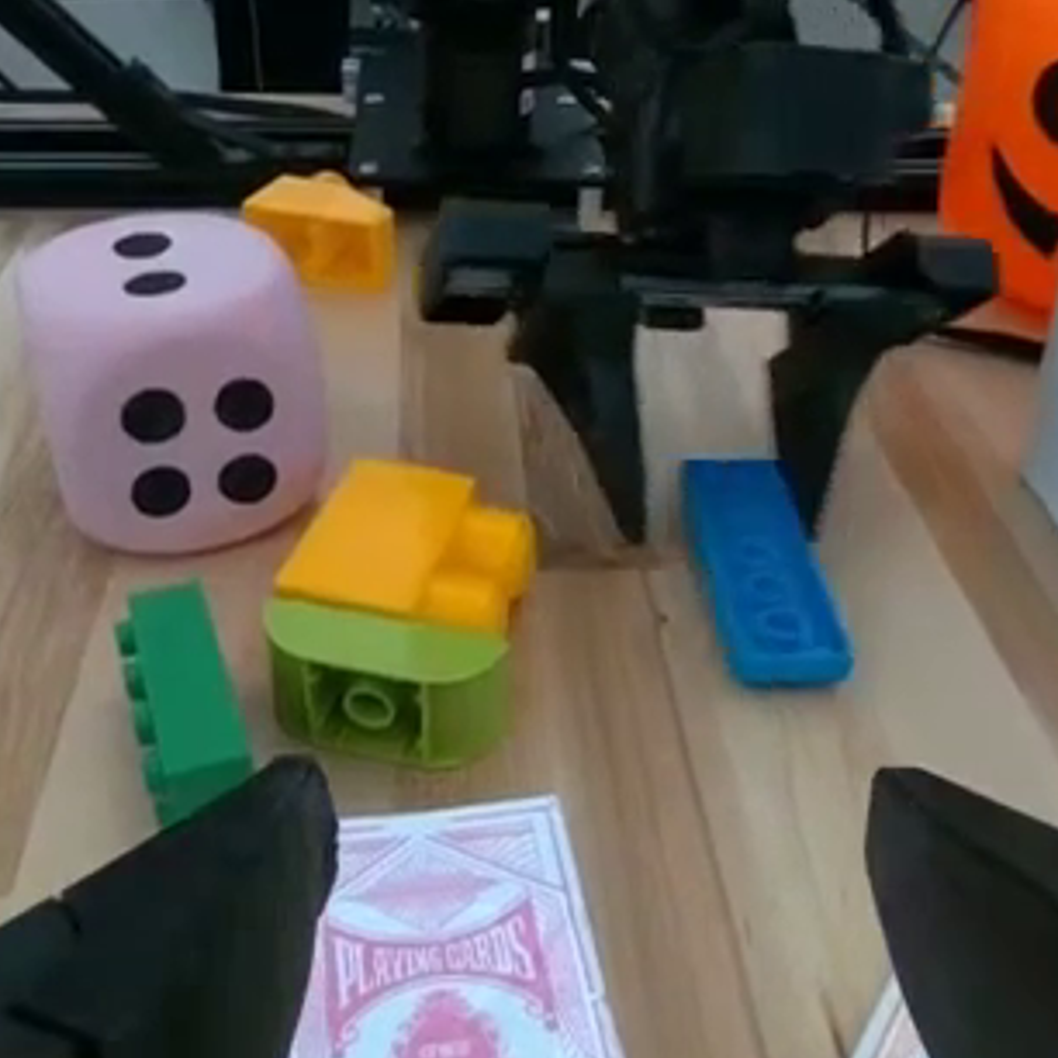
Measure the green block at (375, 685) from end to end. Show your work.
True span ~ 6.0 cm
Opposite edges: (270, 666), (508, 711)
Span in pixels = sqrt((508 - 270)**2 + (711 - 666)**2) = 242 px
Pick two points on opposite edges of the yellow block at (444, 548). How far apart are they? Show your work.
True span ~ 6.1 cm
Opposite edges: (313, 524), (531, 564)
Span in pixels = sqrt((531 - 313)**2 + (564 - 524)**2) = 222 px
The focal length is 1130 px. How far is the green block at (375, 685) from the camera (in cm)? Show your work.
Depth = focal length * true span / span in pixels = 1130 * 6.0 / 242 = 28.0 cm
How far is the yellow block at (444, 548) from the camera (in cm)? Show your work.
Depth = focal length * true span / span in pixels = 1130 * 6.1 / 222 = 31.0 cm
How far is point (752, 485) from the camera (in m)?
0.360
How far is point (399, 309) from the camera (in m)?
0.480
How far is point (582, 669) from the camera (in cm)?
31.7
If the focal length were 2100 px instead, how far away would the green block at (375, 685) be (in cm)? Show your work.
Depth = focal length * true span / span in pixels = 2100 * 6.0 / 242 = 52.1 cm
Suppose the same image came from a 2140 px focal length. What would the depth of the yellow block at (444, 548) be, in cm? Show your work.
Depth = focal length * true span / span in pixels = 2140 * 6.1 / 222 = 58.8 cm
